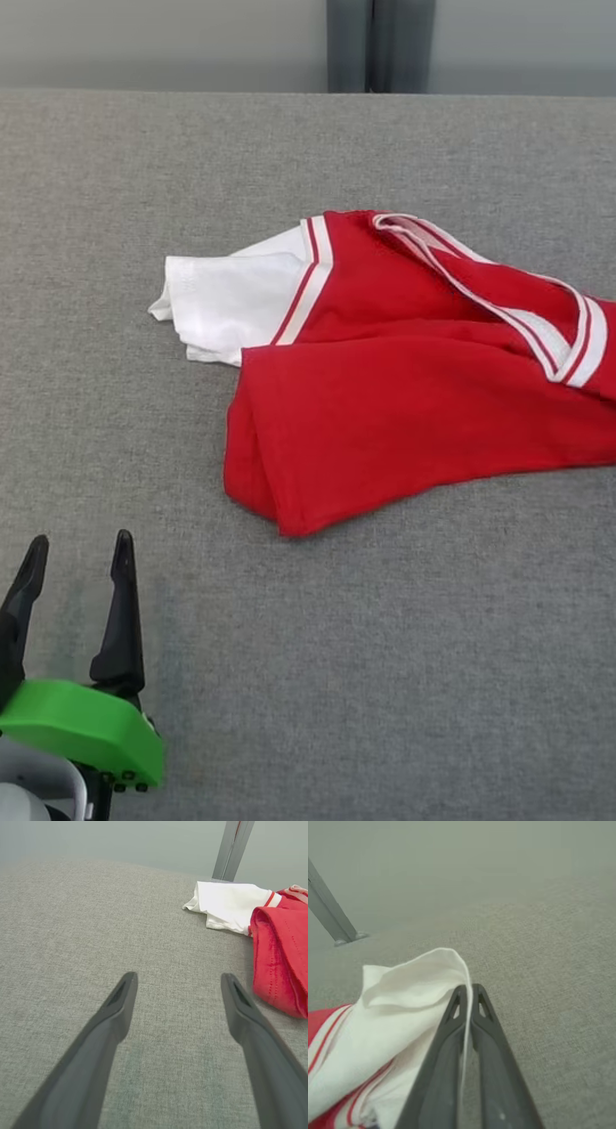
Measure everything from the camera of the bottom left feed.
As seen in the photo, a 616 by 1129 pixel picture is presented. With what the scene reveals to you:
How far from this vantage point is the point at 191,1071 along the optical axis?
13.7 centimetres

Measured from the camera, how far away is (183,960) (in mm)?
197

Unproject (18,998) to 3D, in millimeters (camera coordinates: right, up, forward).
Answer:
(-100, -18, 161)

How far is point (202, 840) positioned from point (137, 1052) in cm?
65.5

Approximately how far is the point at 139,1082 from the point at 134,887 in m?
0.248

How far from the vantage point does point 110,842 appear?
2.093ft

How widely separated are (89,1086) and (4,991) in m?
0.140

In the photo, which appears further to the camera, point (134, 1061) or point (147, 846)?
point (147, 846)

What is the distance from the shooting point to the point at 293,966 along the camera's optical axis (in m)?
0.152

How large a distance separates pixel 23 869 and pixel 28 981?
23.9cm

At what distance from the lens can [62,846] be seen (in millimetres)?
670

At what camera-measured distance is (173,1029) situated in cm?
15.3

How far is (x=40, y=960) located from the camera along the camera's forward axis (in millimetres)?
187

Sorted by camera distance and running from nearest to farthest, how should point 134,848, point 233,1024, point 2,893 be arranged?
point 233,1024
point 2,893
point 134,848

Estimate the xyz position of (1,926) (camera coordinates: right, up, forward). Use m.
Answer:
(-0.152, 0.048, 0.215)

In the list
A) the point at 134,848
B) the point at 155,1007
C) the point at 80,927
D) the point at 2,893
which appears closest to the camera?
the point at 155,1007

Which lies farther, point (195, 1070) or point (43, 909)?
point (43, 909)

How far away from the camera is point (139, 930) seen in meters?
0.223

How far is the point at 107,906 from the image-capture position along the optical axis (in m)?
0.250

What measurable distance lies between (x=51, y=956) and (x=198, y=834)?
1.961ft

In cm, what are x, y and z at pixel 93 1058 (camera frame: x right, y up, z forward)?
(-1.9, -2.6, 6.8)

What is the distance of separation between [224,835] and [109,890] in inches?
19.35

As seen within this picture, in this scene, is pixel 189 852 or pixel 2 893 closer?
pixel 2 893
